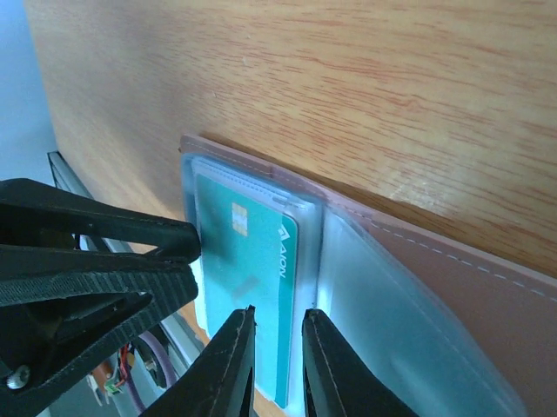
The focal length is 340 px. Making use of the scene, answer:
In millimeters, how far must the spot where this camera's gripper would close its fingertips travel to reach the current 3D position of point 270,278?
21

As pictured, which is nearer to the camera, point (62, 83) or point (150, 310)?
point (150, 310)

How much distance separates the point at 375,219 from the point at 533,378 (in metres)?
0.04

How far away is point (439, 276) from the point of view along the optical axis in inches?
3.06

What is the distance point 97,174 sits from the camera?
319mm

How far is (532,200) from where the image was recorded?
0.06 m

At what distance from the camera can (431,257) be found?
0.08 m

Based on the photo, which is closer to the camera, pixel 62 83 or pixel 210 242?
pixel 210 242

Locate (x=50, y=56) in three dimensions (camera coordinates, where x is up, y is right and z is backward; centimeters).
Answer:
(15.4, -23.2, -34.7)

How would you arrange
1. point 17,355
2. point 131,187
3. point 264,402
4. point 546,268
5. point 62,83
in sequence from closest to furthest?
point 546,268 < point 17,355 < point 264,402 < point 131,187 < point 62,83

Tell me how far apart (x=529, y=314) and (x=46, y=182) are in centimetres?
64.4

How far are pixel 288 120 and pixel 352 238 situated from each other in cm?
4.0

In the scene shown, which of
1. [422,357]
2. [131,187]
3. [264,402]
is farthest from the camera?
[131,187]

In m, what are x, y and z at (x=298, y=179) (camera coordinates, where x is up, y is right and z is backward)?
(0.008, 0.007, -0.106)

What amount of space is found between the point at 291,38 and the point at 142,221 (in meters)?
0.09

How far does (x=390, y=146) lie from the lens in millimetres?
80

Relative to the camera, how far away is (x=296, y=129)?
0.10m

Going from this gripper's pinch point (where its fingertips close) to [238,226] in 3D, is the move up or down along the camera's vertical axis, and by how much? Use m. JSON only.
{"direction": "up", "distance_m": 0.027}

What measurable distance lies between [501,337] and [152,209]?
201 mm

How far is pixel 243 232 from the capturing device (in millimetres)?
119

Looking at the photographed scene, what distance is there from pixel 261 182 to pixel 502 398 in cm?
8.2

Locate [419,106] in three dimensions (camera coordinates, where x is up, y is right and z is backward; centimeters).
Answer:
(2.1, 3.0, -7.2)

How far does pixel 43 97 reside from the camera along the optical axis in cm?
48.9

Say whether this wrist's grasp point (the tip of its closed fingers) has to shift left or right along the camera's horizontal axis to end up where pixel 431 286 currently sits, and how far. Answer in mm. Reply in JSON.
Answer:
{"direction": "right", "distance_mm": 36}

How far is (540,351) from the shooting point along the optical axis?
66 millimetres

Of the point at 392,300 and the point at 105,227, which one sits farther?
the point at 105,227

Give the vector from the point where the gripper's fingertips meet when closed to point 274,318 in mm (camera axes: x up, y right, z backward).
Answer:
(-5, -1, -23)
